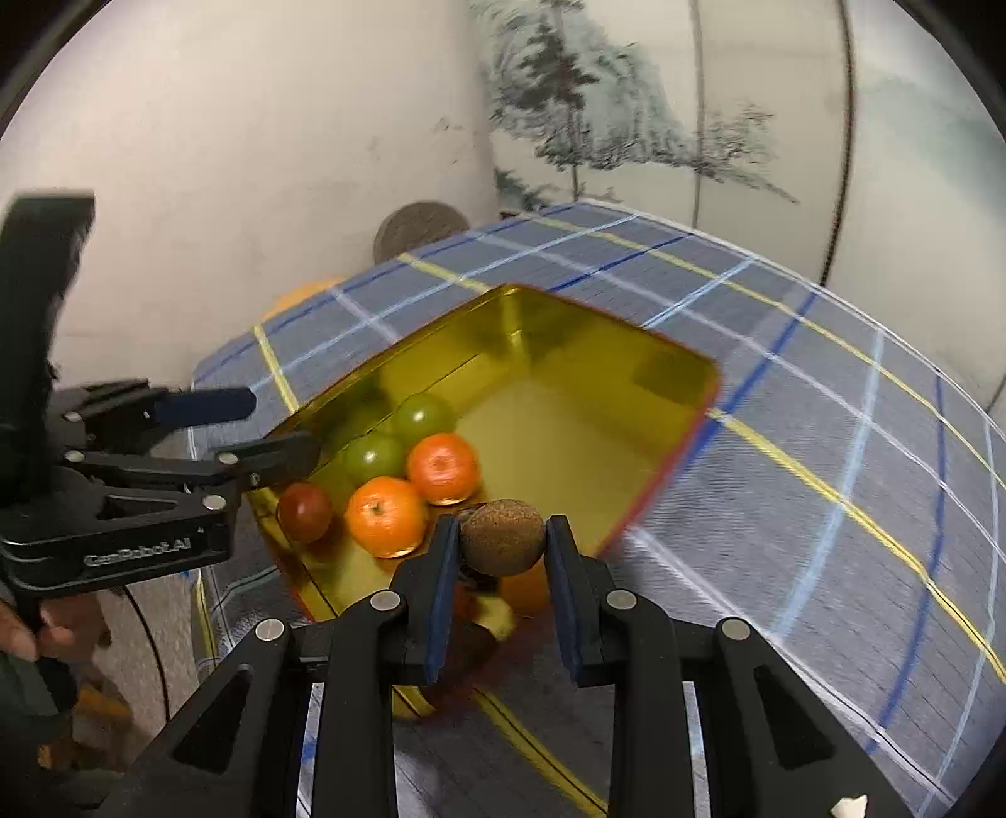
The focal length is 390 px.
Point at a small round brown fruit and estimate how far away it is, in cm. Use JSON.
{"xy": [501, 535], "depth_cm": 10.5}
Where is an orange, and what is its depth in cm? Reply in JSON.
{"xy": [441, 467], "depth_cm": 19.4}
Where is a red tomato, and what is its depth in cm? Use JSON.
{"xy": [305, 512], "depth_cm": 18.5}
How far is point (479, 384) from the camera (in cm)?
27.7
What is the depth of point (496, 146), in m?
1.366
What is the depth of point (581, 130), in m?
1.014
